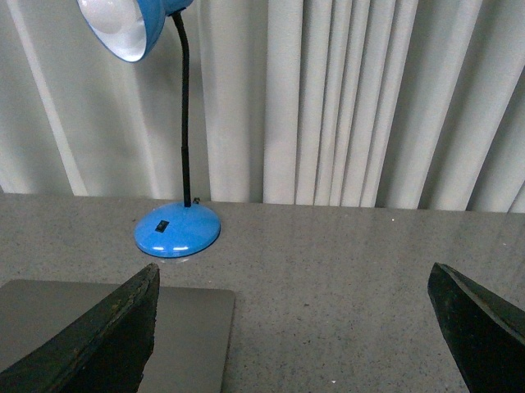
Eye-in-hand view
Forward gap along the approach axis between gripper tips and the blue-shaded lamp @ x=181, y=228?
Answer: 350 mm.
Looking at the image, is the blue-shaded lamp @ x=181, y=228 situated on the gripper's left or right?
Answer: Left.
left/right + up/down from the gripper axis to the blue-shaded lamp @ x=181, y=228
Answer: Left by 139 mm, down by 229 mm.
